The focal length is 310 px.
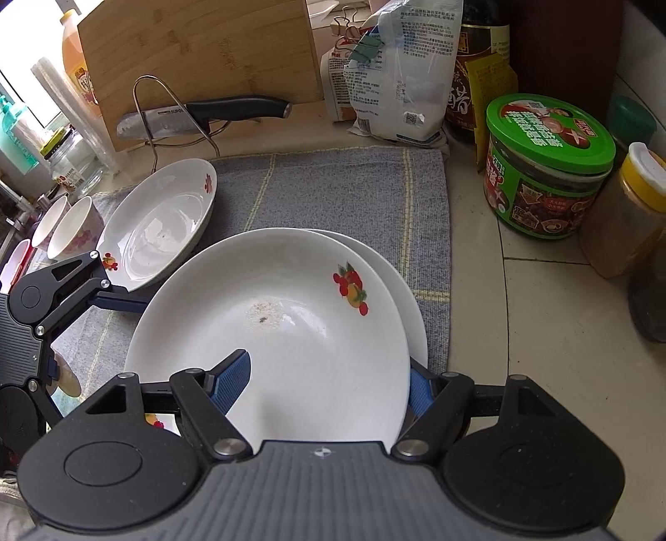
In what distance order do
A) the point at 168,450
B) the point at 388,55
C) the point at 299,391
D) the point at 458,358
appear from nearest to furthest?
1. the point at 168,450
2. the point at 299,391
3. the point at 458,358
4. the point at 388,55

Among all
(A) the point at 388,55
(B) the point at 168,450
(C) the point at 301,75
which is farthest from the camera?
(C) the point at 301,75

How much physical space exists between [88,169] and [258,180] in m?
0.448

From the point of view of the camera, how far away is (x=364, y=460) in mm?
52

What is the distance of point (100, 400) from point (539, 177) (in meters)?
0.236

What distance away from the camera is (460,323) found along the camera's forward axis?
7.27 inches

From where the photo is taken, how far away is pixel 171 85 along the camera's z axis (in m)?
0.284

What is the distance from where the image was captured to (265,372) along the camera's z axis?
161mm

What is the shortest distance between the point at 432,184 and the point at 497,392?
195 millimetres

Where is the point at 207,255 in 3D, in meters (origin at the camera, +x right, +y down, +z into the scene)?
(-0.071, -0.018, 0.179)

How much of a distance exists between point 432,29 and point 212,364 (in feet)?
0.941

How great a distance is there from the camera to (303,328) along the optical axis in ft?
0.546

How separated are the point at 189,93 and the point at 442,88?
0.912 feet

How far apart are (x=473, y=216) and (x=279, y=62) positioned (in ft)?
0.774

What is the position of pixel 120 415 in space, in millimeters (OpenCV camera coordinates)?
(-49, 32, 58)

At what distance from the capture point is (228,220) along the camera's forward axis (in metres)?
0.289

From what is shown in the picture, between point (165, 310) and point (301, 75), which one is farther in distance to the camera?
point (301, 75)

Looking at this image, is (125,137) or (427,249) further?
(125,137)

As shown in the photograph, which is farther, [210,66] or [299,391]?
[210,66]

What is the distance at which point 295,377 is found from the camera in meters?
0.155

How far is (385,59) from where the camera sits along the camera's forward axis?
0.214m

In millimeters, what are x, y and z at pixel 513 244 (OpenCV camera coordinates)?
(142, -29, 200)

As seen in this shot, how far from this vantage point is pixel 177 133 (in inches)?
13.03
